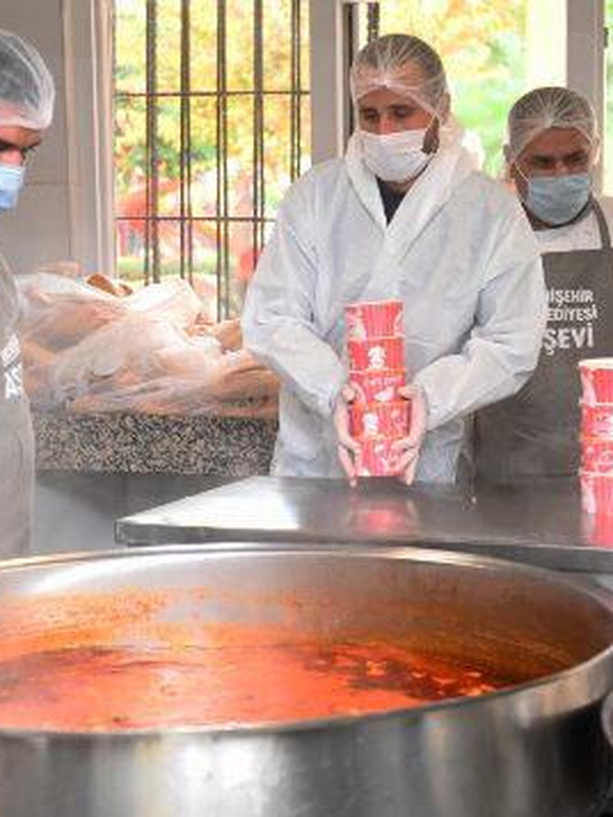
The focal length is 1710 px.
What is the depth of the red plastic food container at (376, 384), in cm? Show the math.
Edge pixels: (348, 385), (406, 383)
Real size ≈ 9.4 cm
Size in pixels = √((406 − 348)² + (385 − 383)²) = 58 px
Distance = focal length × real size / size in pixels = 1710 × 9.4 / 58 = 277.1 cm
